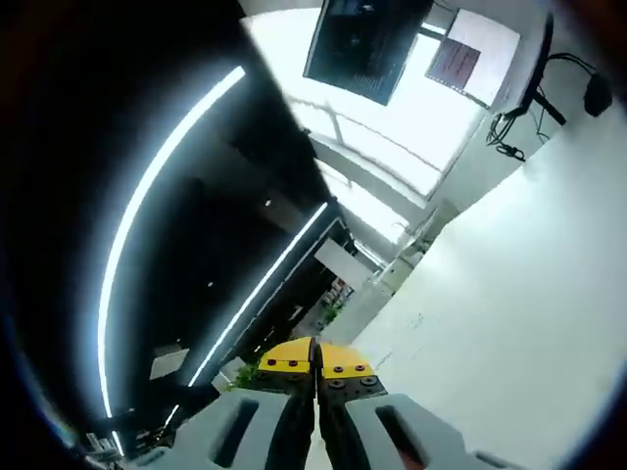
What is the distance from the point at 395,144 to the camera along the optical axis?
160.3 cm

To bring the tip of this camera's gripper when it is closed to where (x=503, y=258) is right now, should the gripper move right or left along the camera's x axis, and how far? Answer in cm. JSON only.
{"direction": "right", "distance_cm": 28.3}

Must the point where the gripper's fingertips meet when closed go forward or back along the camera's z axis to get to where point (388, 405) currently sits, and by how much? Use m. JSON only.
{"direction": "back", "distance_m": 0.079}

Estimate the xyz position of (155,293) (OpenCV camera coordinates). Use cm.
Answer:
(-235.3, 70.6, 208.1)

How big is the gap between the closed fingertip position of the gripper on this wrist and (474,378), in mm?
169

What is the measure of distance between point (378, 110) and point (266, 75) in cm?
135.2

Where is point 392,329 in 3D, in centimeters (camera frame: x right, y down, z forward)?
(21.0, 27.6, 59.3)

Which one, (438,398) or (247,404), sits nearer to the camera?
(247,404)

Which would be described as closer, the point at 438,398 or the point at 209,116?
the point at 438,398

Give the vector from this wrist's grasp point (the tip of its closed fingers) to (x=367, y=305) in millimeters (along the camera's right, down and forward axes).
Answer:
(228, 304, 1007)

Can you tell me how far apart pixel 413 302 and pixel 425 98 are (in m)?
1.171

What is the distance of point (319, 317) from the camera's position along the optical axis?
17.951 ft

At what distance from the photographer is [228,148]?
6.427 feet

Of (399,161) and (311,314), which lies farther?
(311,314)

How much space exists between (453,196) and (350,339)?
1407 millimetres

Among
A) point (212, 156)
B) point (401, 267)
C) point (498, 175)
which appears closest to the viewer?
point (498, 175)

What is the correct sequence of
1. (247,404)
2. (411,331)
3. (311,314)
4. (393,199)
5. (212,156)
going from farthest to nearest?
(311,314) → (393,199) → (212,156) → (411,331) → (247,404)

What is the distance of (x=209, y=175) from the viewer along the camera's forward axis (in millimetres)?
1966

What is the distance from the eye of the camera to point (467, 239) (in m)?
0.499

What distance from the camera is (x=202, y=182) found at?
1.948 metres

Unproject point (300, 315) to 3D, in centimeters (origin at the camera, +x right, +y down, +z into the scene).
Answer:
(-71.8, 206.2, 553.8)

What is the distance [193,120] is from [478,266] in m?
1.749

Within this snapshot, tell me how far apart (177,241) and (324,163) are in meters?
2.351

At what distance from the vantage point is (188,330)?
3.032m

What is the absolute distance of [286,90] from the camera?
183.2 centimetres

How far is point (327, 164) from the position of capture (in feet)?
9.670

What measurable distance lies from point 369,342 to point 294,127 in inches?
105.90
